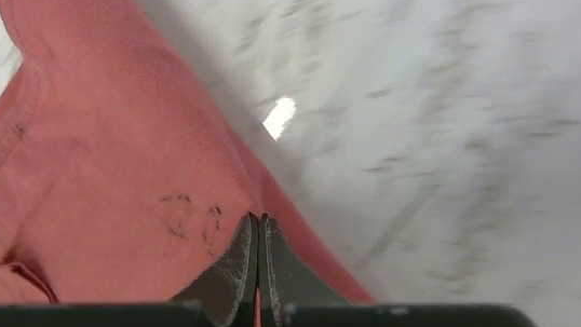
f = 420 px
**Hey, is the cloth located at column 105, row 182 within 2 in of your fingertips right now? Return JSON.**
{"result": false}

